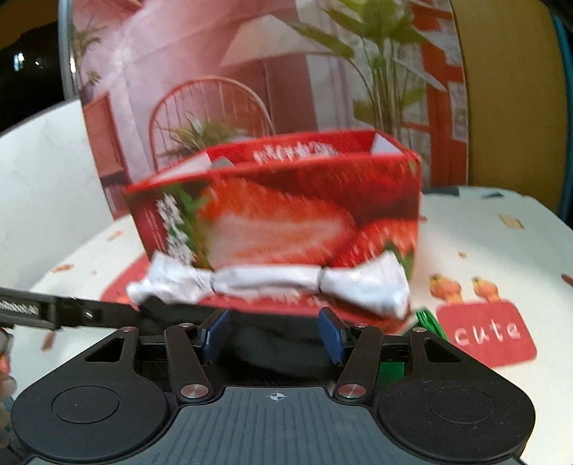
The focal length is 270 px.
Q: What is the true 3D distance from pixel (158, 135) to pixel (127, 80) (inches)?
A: 9.9in
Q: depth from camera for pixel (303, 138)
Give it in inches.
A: 16.2in
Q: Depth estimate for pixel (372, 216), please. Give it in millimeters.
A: 222mm
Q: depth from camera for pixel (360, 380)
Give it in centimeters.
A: 6.0cm
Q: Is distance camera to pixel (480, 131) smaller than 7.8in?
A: no
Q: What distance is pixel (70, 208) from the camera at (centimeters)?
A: 99.7cm
